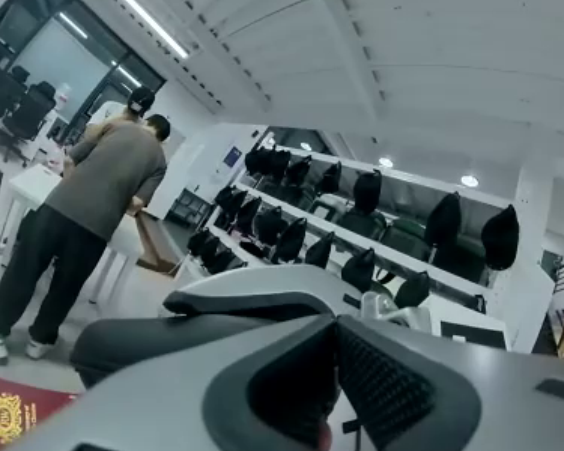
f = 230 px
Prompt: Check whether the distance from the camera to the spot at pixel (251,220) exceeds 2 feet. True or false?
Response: true

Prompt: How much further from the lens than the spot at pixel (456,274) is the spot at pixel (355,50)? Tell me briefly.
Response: Approximately 1.8 feet.

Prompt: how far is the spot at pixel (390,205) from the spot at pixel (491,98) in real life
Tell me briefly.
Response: Somewhere around 3.9 feet.

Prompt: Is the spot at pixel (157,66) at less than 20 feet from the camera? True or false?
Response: true

